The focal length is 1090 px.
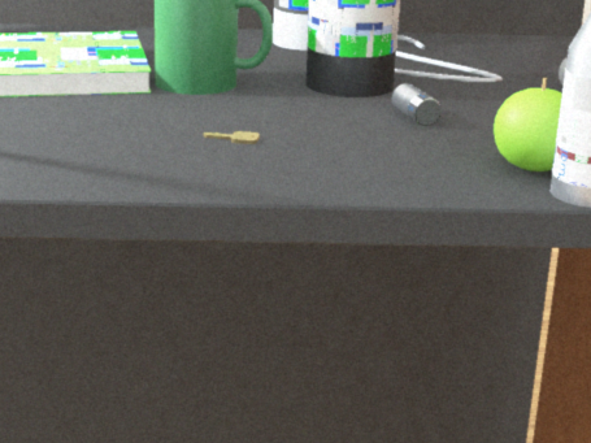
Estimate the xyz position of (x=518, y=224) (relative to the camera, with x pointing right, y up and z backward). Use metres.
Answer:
(0.162, -0.002, -0.802)

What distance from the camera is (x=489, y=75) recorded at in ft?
3.75

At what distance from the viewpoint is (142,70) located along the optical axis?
1.04 metres

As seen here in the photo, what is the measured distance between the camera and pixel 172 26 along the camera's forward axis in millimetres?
1027

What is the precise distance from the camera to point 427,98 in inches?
38.21

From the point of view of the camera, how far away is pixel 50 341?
1585 millimetres

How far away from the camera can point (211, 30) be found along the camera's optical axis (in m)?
1.03

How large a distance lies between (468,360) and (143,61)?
0.78 metres

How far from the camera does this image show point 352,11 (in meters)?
1.03

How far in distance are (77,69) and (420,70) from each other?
0.36 metres

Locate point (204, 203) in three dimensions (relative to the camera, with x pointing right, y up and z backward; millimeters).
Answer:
(-65, 13, -786)

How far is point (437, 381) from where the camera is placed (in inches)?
64.61

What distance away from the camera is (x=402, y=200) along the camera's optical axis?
80.7 cm

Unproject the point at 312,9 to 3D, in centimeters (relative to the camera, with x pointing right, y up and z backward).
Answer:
(1.6, 20.5, -105.3)
